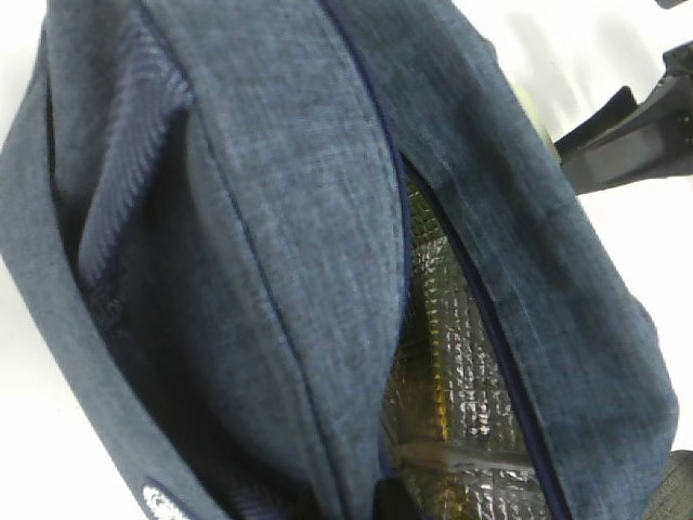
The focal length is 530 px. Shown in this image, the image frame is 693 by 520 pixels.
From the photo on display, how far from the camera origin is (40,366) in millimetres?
255

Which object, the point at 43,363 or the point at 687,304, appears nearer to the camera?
the point at 43,363

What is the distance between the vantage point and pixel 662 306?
43.0 cm

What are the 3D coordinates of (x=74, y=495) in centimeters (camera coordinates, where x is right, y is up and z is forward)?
(-12.7, -11.8, 25.1)

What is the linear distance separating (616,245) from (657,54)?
19.8 cm

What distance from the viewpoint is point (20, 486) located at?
243 millimetres

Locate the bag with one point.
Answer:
(272, 217)

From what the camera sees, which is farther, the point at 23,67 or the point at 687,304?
the point at 687,304

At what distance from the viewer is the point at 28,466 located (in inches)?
9.70

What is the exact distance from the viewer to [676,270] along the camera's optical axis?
0.445 m

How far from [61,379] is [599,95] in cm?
43.8

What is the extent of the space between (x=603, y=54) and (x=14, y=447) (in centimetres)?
50.0

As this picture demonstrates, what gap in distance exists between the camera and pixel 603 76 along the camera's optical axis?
1.492 ft

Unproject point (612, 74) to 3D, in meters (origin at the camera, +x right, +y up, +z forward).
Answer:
(0.227, 0.144, 0.460)

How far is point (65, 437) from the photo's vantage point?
0.254 m

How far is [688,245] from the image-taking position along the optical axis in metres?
0.458

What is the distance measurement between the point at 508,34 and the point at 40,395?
396 millimetres
